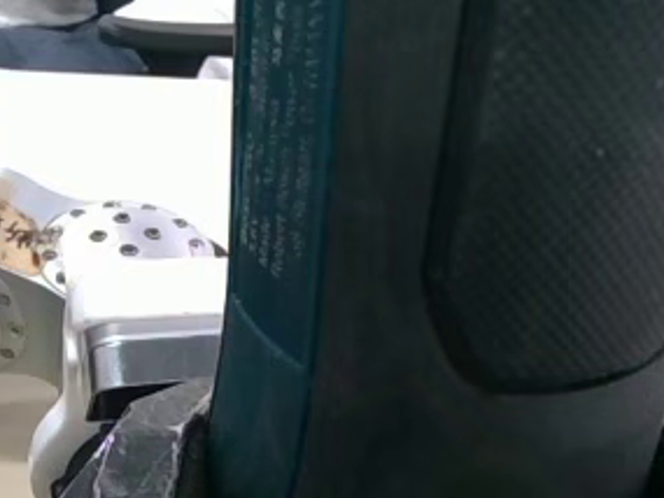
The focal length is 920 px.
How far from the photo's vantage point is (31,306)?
281 mm

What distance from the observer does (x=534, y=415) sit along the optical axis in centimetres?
6.3

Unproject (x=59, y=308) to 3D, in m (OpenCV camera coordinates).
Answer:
(-0.083, 0.018, 0.280)

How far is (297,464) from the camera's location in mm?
67

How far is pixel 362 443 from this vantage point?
0.064 meters

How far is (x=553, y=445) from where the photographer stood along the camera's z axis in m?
0.064

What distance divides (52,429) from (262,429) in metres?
0.166

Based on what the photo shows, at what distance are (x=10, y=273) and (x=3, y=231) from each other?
0.015 m

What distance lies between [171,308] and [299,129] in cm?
16.1

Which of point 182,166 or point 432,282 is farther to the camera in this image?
point 182,166

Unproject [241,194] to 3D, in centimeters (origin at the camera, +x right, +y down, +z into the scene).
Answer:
(-0.6, -0.4, 6.7)

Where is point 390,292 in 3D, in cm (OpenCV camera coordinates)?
(0.4, 0.3, 6.1)

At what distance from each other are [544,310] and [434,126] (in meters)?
0.014

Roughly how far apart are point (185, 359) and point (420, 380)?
150mm

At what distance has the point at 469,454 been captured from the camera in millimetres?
63

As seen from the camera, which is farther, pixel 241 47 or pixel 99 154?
pixel 99 154

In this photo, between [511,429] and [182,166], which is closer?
[511,429]

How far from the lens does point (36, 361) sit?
28.9 cm

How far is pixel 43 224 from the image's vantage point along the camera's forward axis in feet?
0.950

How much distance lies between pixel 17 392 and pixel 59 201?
0.085 m

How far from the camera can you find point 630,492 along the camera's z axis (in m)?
0.071
